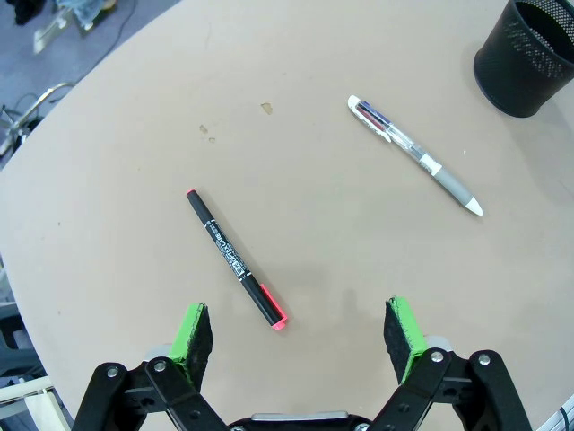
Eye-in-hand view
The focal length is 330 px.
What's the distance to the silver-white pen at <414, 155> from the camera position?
approx. 239 mm
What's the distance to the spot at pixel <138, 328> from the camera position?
approx. 261 mm
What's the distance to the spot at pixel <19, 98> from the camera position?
approx. 1321 mm
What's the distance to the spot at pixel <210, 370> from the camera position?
approx. 247 mm
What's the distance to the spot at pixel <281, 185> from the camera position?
approx. 257 mm
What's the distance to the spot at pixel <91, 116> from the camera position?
approx. 297 mm
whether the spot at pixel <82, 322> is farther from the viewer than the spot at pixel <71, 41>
no
